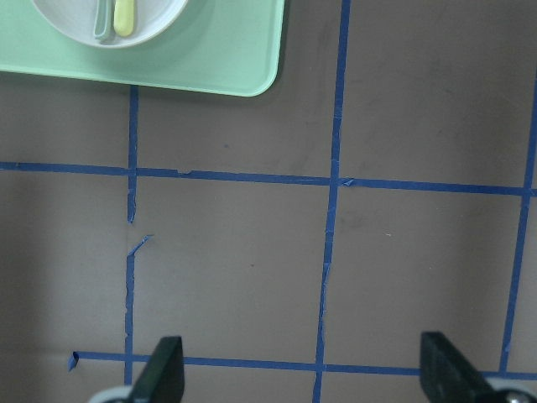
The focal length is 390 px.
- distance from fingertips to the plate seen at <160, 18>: 418 mm
